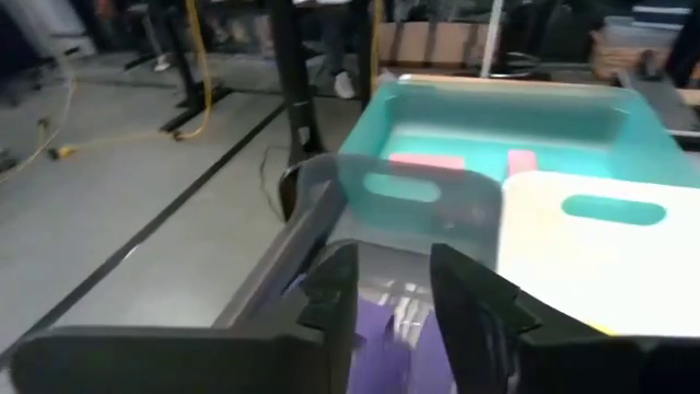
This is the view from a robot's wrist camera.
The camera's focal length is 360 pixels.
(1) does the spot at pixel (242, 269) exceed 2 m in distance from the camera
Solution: No
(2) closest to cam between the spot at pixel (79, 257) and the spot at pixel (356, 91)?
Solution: spot at pixel (79, 257)
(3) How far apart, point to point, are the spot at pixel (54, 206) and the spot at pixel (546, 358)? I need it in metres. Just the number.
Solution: 2.29
